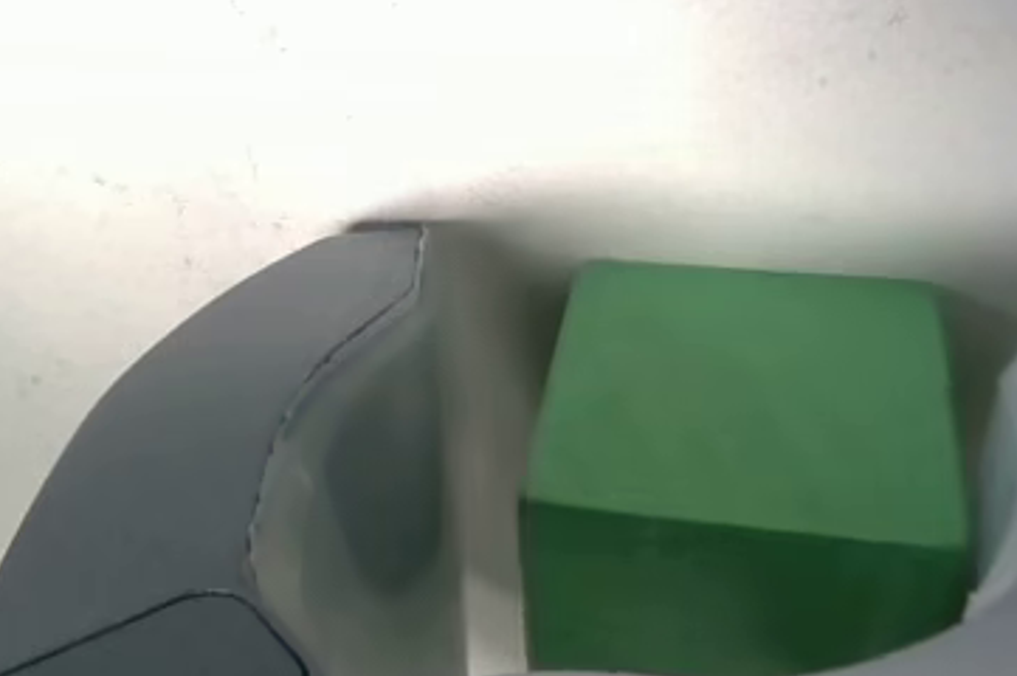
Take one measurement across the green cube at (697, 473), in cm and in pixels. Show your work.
Physical size ≈ 3.9 cm
Endpoints: (527, 462), (969, 491)
Size in the image = √((969 - 527)² + (491 - 462)²) = 443 px
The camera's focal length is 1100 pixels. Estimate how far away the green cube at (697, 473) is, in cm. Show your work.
Distance = focal length · physical size / size in the image = 1100 · 3.9 / 443 = 9.7 cm
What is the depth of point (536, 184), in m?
0.126
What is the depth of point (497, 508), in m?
0.159
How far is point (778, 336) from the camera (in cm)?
11.4
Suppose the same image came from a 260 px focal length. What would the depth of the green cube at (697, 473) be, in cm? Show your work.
Distance = focal length · physical size / size in the image = 260 · 3.9 / 443 = 2.3 cm
